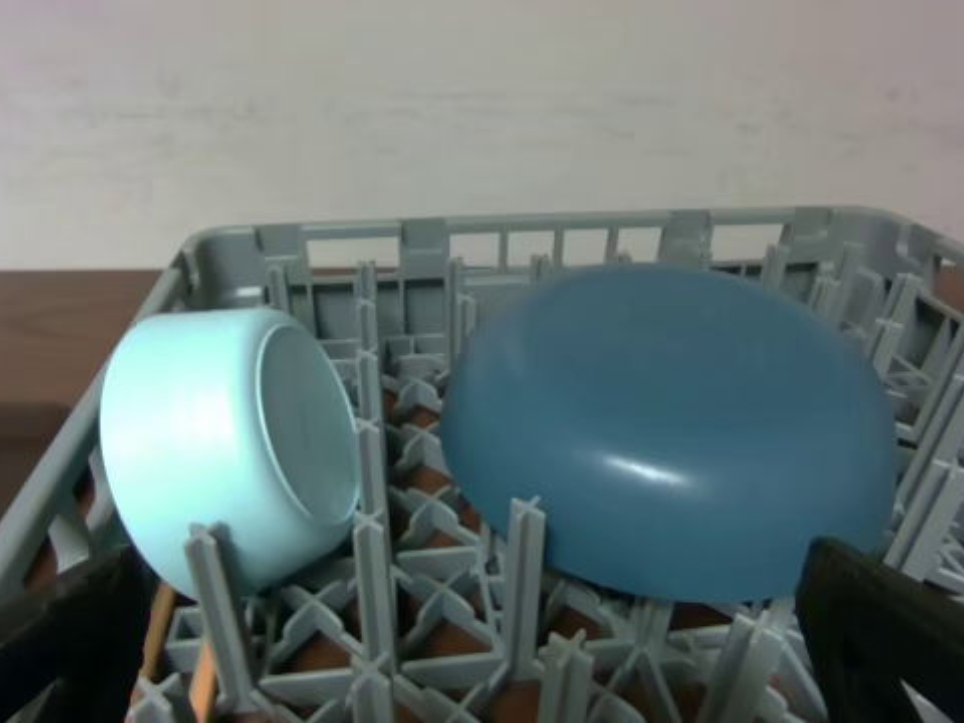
**I'd like the distance from the camera to the white bowl @ (225, 414). Reply in plain English.**
21.4 centimeters or so.

**Set the gripper width for the blue plate @ (663, 404): how wide is it? Reply in plain English.**
Somewhere near 17.4 centimeters.

**How far does the camera sit from the blue plate @ (663, 404)? Reply in plain English.**
Depth: 24.1 centimeters.

